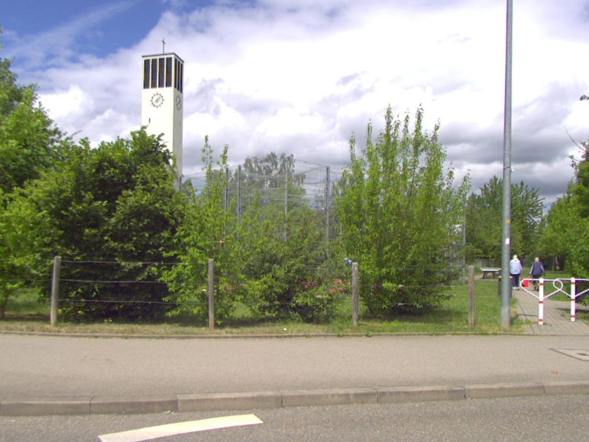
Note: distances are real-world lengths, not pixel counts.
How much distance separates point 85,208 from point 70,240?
122 centimetres

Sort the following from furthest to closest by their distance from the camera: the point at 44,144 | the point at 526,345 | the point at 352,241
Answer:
the point at 44,144, the point at 352,241, the point at 526,345

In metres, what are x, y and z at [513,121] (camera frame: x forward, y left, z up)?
(10.01, -3.94, 1.71)

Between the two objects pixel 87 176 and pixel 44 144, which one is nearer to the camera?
pixel 87 176

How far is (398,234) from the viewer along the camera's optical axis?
31.9 feet

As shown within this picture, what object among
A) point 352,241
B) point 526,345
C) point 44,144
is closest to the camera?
point 526,345

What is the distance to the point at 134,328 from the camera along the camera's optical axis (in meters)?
7.68

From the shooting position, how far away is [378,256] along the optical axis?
9.94 meters

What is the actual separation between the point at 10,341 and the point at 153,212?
2.93m

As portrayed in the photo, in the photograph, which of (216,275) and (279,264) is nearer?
(216,275)

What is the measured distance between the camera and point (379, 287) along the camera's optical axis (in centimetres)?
1013

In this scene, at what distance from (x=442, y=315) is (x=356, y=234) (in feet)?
8.40

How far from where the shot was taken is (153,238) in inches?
336

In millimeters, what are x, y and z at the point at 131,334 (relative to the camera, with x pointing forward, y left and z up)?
(7327, 2361, -1576)

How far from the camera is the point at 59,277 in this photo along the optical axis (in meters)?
9.43

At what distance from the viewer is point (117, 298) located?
869cm

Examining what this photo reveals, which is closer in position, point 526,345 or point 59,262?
point 526,345

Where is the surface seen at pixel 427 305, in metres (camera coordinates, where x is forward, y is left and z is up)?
(11.27, -2.79, -1.73)

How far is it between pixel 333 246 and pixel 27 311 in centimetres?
610

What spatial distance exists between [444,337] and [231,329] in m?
3.35

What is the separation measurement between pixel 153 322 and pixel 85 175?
2620mm

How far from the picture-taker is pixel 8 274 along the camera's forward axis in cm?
857

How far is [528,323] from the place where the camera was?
419 inches
